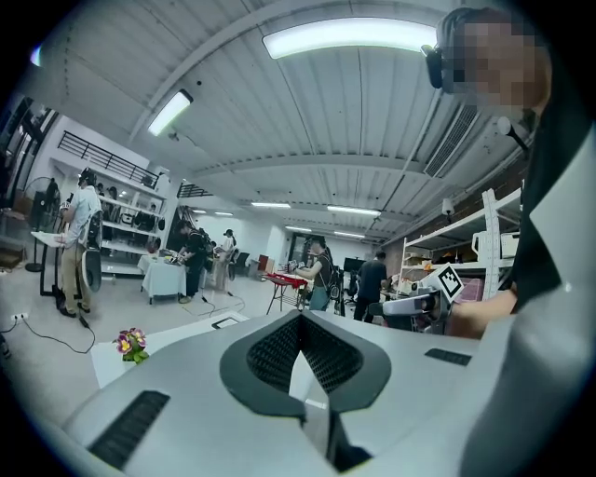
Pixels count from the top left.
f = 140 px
Query: 1 meter: is point (182, 154) farther than that from the camera? Reply YES or NO.
Result: YES
Query: Is point (253, 218) further away from the camera than point (386, 239)? Reply YES or NO.
Result: YES
Query: nearer the camera? point (281, 174) or point (339, 239)
Result: point (281, 174)
Query: At what distance from the camera does point (190, 200) appear? Report lengths in m.
Result: 5.59 meters
